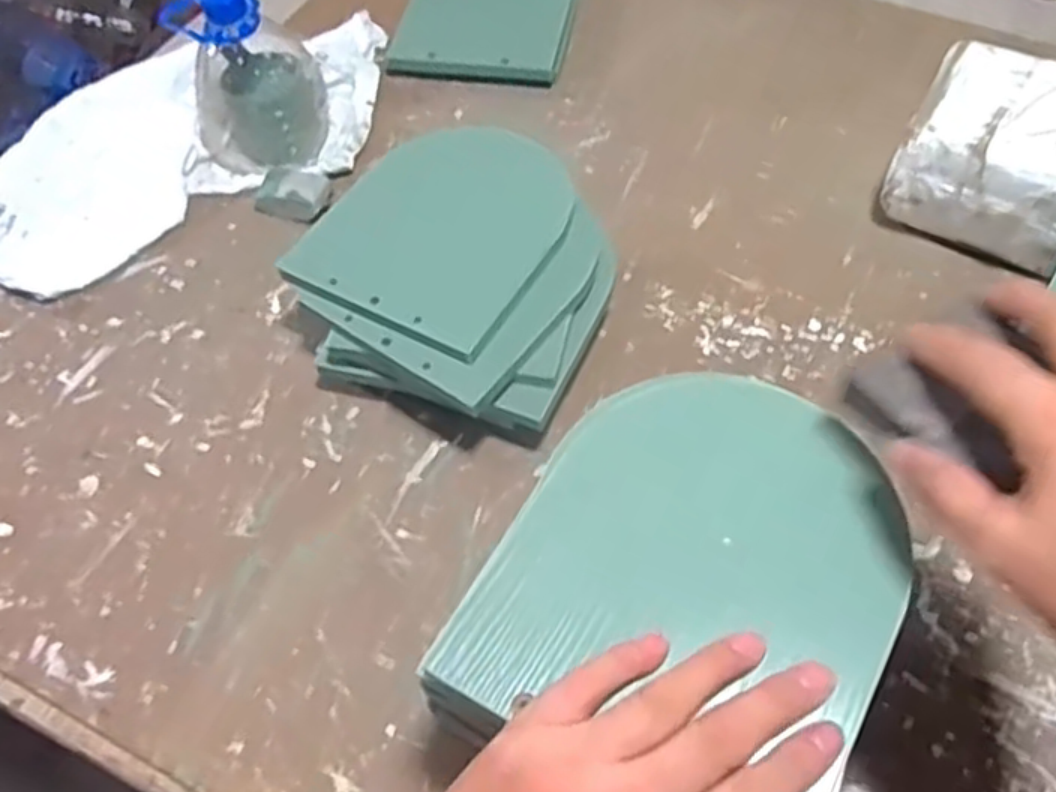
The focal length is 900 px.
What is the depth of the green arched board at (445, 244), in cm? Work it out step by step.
Endpoints: (506, 130), (368, 317)
Physical size ≈ 15.0 cm
Size in pixels = √((506 - 368)² + (317 - 130)²) = 232 px
Depth = focal length × physical size / size in pixels = 900 × 15.0 / 232 = 58.2 cm
